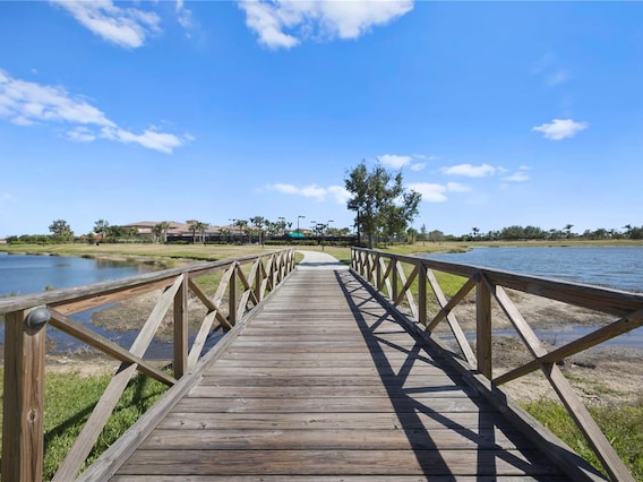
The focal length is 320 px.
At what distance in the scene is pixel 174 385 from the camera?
8.89ft

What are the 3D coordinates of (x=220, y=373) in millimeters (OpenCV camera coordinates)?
(-1015, 1340, 3232)

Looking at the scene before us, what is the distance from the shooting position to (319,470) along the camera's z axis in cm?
190

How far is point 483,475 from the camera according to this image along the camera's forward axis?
1868mm

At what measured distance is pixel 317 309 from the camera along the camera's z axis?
639 centimetres

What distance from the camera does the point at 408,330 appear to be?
4791 millimetres

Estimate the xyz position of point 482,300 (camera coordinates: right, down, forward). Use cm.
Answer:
(146, 55, 295)

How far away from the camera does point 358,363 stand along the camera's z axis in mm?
3556

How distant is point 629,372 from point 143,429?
8989 mm

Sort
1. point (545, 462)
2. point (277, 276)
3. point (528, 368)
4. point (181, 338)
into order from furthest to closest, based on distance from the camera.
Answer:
point (277, 276) > point (181, 338) > point (528, 368) > point (545, 462)

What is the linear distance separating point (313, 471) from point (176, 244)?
82286 millimetres

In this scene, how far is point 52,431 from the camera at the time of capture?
3.21 m

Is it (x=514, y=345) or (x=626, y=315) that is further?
(x=514, y=345)

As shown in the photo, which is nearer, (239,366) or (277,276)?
(239,366)

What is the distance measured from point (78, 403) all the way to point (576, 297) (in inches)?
215

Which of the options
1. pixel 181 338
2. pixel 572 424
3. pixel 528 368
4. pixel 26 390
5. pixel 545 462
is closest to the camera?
pixel 26 390

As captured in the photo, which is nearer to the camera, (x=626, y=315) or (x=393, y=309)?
(x=626, y=315)

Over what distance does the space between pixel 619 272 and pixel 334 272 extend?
85.4ft

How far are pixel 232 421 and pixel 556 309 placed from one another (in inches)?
552

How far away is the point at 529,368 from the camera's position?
236 centimetres

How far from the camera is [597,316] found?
468 inches

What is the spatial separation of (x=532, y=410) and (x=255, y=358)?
3498 mm

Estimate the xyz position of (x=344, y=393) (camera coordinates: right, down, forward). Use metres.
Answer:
(0.20, 1.35, 2.85)
